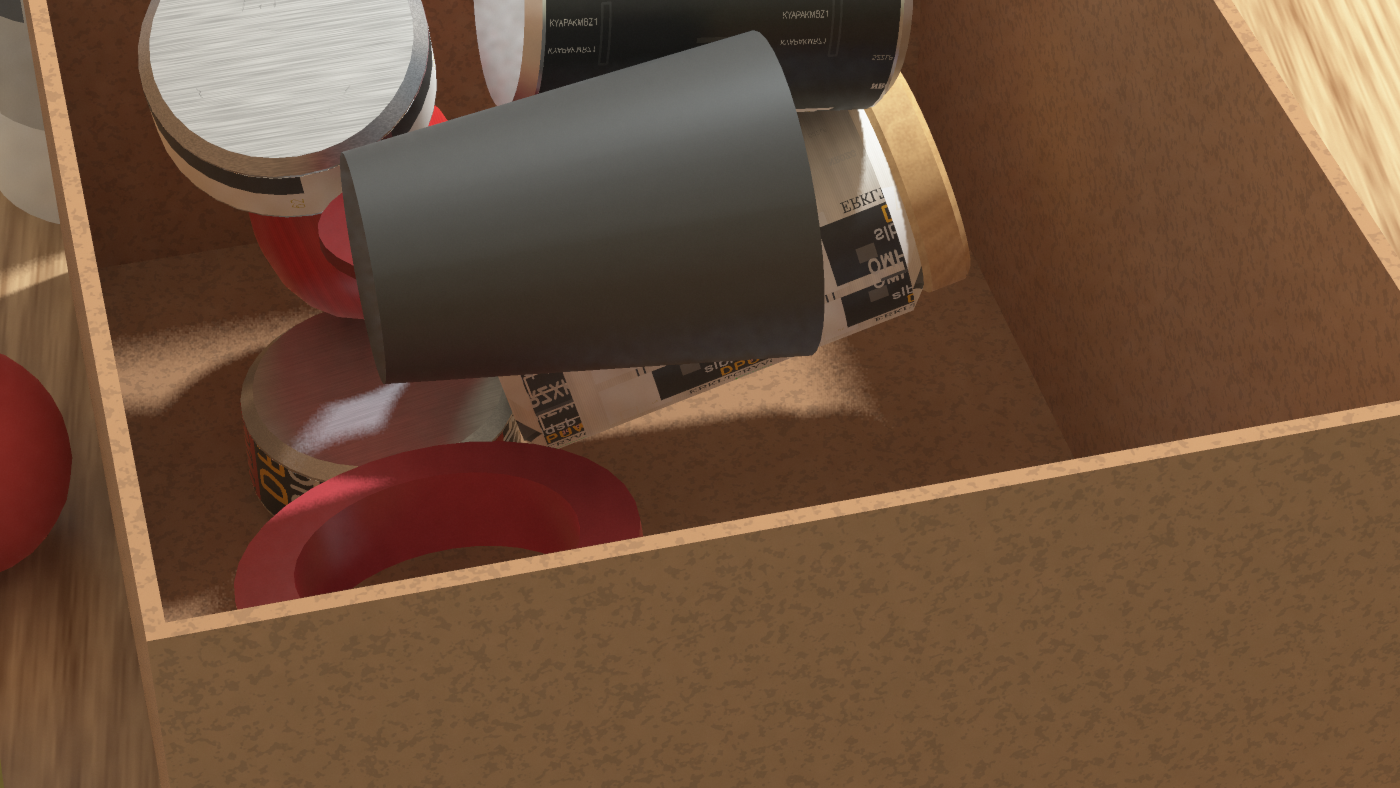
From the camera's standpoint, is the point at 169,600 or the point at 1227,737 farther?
the point at 169,600

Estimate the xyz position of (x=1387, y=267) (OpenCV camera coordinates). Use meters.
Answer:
(0.160, -0.030, 0.788)

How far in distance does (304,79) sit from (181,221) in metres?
0.165

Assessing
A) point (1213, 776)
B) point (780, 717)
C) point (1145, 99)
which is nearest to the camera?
point (780, 717)

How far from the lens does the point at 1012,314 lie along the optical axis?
110.1cm

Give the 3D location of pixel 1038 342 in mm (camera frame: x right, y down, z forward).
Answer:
(108, -16, 1077)

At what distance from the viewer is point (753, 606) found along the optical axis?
73.8 centimetres

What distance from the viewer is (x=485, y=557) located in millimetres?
1028

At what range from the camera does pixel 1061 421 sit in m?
1.067

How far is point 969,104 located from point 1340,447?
0.376 metres

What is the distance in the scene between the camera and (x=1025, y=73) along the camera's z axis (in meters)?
1.041

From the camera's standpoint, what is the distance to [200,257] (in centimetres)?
113.6

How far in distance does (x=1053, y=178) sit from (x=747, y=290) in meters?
0.211

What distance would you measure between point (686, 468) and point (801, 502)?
0.039 metres

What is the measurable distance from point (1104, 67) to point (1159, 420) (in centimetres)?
10.2

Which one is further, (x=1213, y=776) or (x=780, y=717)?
(x=1213, y=776)

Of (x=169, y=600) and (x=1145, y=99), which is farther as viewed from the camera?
(x=169, y=600)

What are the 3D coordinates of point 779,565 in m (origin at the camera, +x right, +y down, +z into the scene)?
(0.017, 0.037, 0.732)

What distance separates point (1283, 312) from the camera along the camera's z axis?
858 millimetres

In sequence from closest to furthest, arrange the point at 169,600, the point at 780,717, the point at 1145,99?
1. the point at 780,717
2. the point at 1145,99
3. the point at 169,600

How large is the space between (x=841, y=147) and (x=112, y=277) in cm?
28.5

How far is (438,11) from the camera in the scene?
109.9 centimetres

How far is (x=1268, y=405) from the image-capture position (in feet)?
2.888
